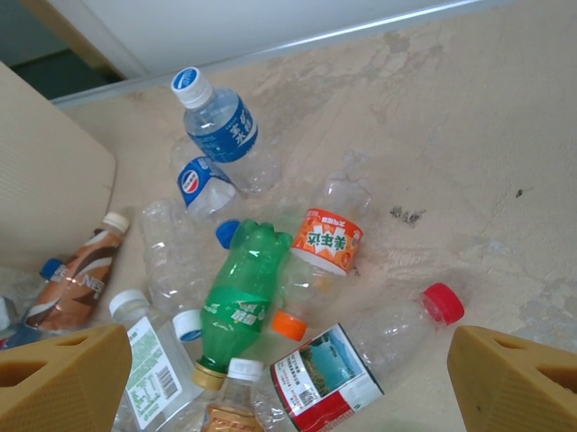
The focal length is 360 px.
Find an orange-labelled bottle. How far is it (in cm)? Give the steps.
Location: (326, 241)
Endpoints: (284, 336), (356, 181)
Apparent size = √((356 − 284)² + (336 − 181)²) = 171 px
Physical size ≈ 15.7 cm
Distance from the camera = focal length × physical size ÷ apparent size = 360 × 15.7 ÷ 171 = 33.1 cm
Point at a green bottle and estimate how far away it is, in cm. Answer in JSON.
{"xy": [242, 298], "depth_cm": 32.1}
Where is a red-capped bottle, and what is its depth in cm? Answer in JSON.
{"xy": [361, 355], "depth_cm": 25.4}
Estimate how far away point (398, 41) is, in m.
0.452
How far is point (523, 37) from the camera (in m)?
0.383
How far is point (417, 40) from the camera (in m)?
0.439
